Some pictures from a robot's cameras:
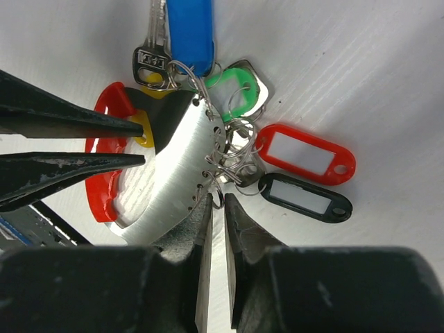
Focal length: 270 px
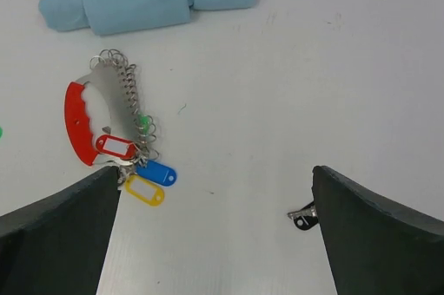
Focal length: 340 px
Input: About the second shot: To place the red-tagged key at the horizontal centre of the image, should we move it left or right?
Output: Right.
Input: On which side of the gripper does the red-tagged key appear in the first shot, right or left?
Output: Right.
